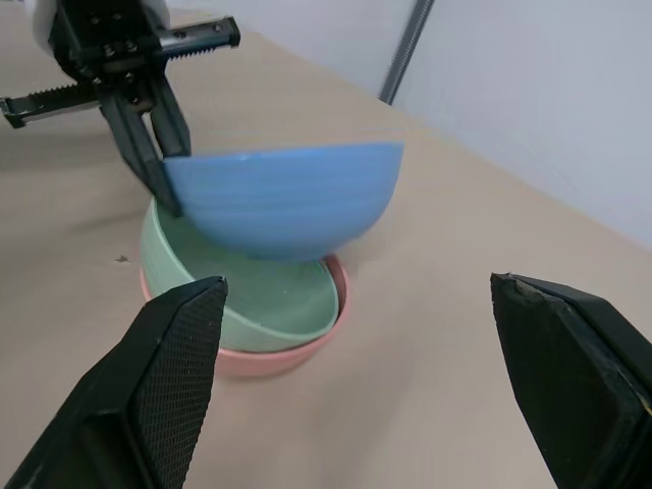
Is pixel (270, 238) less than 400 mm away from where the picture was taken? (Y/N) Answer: Y.
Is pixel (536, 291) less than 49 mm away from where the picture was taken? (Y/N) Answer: N.
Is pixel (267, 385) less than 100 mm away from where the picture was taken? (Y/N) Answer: N.
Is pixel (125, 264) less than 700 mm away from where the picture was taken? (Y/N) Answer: Y.
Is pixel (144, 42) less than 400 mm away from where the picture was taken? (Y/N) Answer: Y.
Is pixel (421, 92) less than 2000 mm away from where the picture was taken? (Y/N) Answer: Y.
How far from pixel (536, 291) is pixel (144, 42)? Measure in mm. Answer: 221 mm.
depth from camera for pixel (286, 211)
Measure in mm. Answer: 185 mm.
